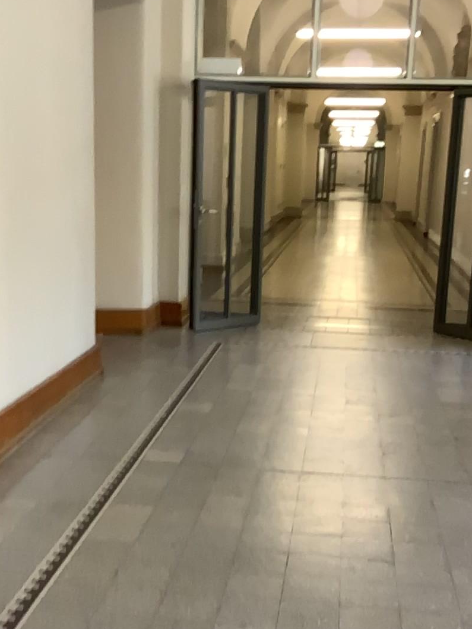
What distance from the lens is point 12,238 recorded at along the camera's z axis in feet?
15.7

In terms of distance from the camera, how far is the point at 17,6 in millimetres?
4785

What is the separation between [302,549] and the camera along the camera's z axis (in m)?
3.62

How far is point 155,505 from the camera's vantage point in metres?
4.03

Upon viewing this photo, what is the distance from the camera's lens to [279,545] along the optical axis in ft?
12.0

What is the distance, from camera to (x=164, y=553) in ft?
11.6

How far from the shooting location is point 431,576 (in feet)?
11.2

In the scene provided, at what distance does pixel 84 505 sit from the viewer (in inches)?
158

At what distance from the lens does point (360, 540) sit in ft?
12.2
